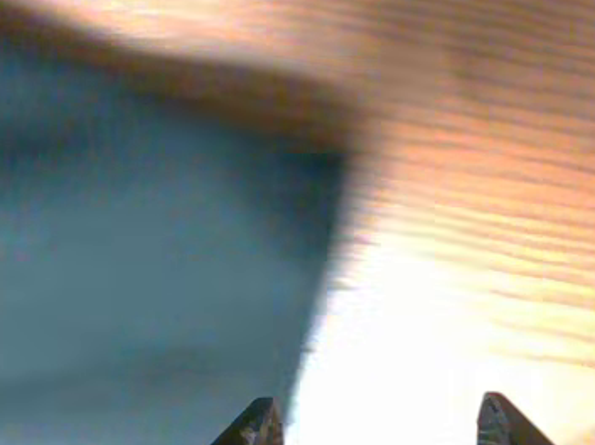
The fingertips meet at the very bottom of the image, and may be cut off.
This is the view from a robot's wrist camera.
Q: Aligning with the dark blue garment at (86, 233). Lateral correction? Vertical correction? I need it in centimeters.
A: Jog 8.4 centimetres left and 0.7 centimetres up.
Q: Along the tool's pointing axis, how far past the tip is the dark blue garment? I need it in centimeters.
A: 7.2 centimetres ahead.
